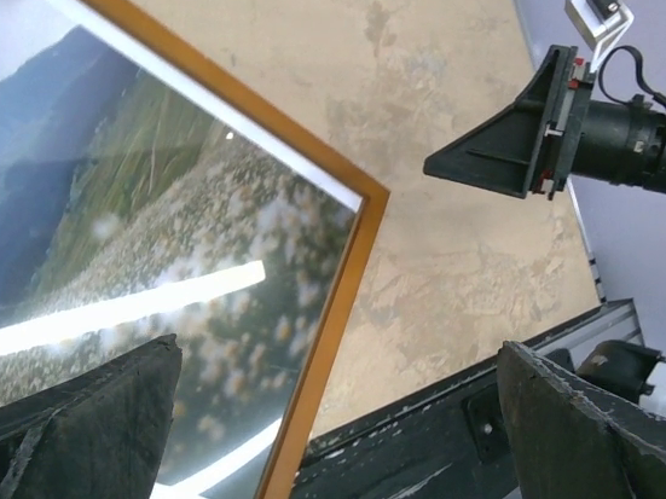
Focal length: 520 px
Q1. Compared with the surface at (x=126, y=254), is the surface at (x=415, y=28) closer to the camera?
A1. no

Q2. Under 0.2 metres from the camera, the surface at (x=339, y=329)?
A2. no

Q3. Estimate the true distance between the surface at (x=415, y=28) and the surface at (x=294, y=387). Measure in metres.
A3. 0.435 metres

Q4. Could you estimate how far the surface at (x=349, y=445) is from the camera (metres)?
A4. 0.445 metres

